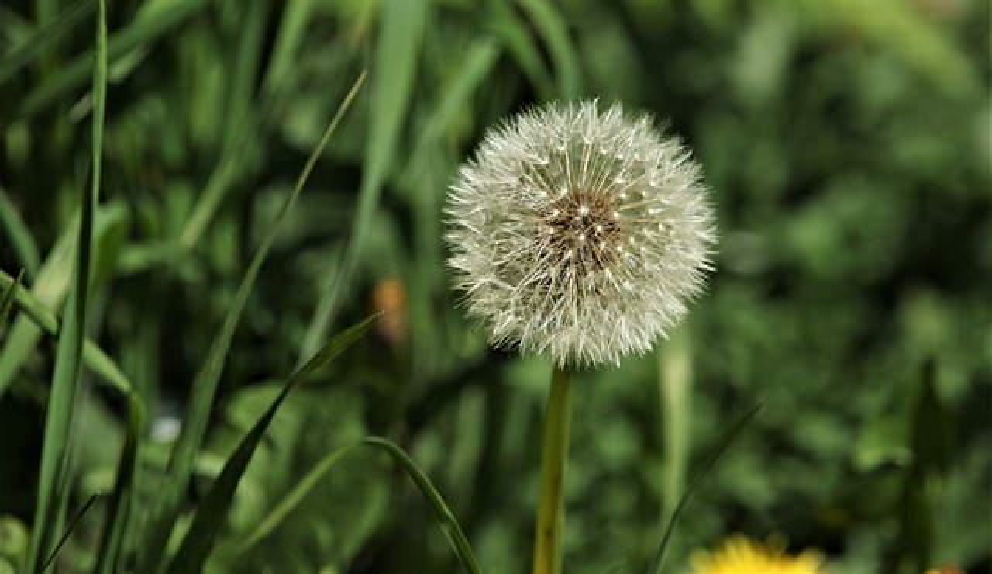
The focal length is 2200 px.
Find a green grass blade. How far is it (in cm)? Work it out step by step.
Pixel: (295, 497)
Edges: (236, 553), (358, 442)
Span in pixels = √((358 − 236)² + (553 − 442)²) = 165 px
True span ≈ 3.1 cm
Depth = focal length × true span / span in pixels = 2200 × 3.1 / 165 = 41.3 cm
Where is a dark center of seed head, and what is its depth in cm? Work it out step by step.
Pixel: (580, 230)
Edges: (541, 224), (616, 236)
Span in pixels = √((616 − 541)² + (236 − 224)²) = 76 px
True span ≈ 1.2 cm
Depth = focal length × true span / span in pixels = 2200 × 1.2 / 76 = 34.7 cm
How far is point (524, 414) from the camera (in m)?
0.537
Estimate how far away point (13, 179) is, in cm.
54.7
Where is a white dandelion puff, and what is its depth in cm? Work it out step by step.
Pixel: (578, 233)
Edges: (448, 239), (712, 227)
Span in pixels = √((712 − 448)² + (239 − 227)²) = 264 px
True span ≈ 4.4 cm
Depth = focal length × true span / span in pixels = 2200 × 4.4 / 264 = 36.7 cm
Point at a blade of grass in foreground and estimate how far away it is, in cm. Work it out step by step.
Pixel: (213, 374)
Edges: (138, 565), (361, 76)
Span in pixels = √((361 − 138)² + (565 − 76)²) = 537 px
True span ≈ 9.7 cm
Depth = focal length × true span / span in pixels = 2200 × 9.7 / 537 = 39.7 cm
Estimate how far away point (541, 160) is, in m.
0.372
